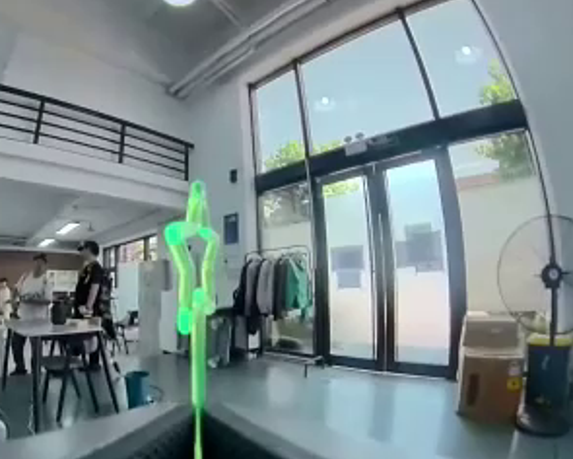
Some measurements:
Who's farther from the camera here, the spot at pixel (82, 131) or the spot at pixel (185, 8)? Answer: The spot at pixel (185, 8).
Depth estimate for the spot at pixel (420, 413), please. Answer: 227 centimetres.
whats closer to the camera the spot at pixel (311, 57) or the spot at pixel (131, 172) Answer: The spot at pixel (131, 172).
